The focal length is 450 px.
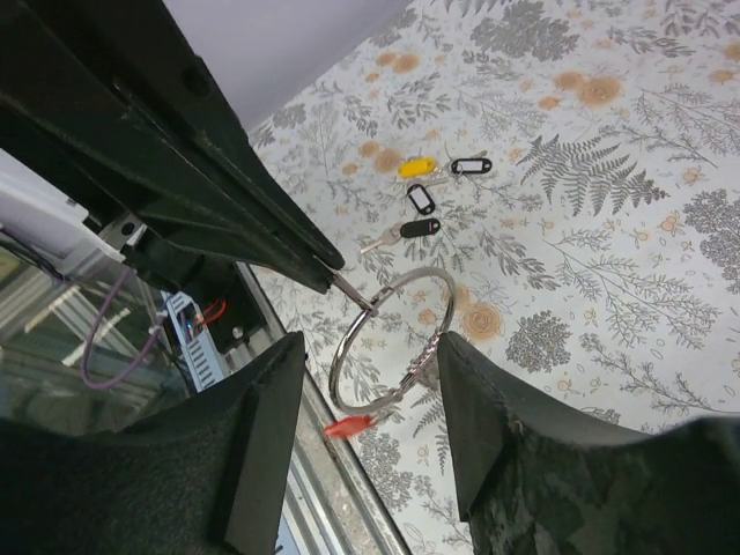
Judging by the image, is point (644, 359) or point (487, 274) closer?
point (644, 359)

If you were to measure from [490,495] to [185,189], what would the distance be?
4.90 inches

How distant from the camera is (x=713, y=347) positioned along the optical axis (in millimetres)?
374

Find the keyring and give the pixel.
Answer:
(352,342)

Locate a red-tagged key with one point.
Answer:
[348,426]

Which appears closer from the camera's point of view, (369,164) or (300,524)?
(300,524)

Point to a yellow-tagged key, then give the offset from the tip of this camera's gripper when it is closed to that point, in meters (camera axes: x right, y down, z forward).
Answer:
(416, 167), offset (0.054, -0.164, 0.420)

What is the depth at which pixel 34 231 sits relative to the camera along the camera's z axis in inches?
28.45

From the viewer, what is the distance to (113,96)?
130 mm

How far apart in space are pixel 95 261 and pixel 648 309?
0.804 m

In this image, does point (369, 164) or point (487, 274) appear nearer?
point (487, 274)

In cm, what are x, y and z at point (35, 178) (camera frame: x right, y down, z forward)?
(-33.2, -10.2, 43.8)

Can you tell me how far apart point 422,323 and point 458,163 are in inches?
8.10

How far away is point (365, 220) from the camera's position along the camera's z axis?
0.569 meters

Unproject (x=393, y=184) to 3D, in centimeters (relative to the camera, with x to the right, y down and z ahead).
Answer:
(2.5, -12.5, 57.6)

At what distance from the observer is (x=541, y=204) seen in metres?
0.489

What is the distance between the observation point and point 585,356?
0.407m

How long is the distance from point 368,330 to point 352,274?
7.6cm

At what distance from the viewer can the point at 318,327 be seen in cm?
52.6

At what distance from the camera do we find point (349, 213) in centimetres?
58.3
